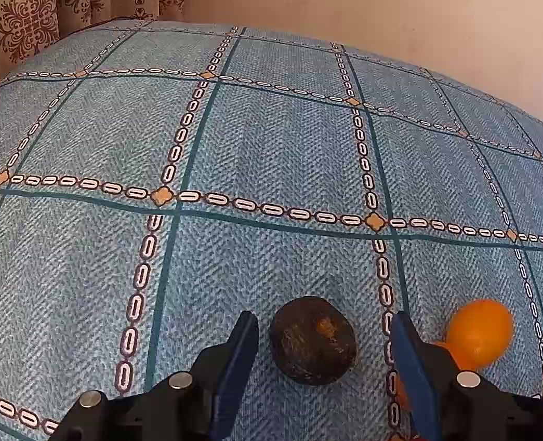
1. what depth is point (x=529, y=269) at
0.184 m
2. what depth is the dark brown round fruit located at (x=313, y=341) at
0.120 m
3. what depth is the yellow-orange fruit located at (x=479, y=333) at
0.125 m
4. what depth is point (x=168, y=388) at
0.072 m
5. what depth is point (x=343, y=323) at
0.126 m
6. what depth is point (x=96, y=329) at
0.125 m
